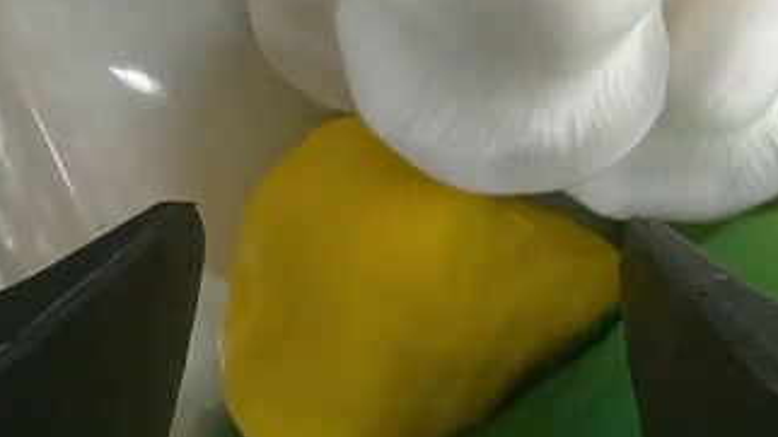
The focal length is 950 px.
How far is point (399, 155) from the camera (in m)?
0.168
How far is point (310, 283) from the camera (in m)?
0.176
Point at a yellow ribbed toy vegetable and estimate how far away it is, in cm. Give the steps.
Location: (397, 300)
Edges: (235, 256), (515, 388)
Apparent size = √((515 − 235)² + (388 − 256)²) = 310 px
Physical size ≈ 6.0 cm
Distance = focal length × physical size ÷ apparent size = 950 × 6.0 ÷ 310 = 18.4 cm
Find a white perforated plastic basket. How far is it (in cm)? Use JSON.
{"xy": [10, 66], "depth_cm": 18.9}
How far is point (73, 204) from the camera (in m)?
0.203
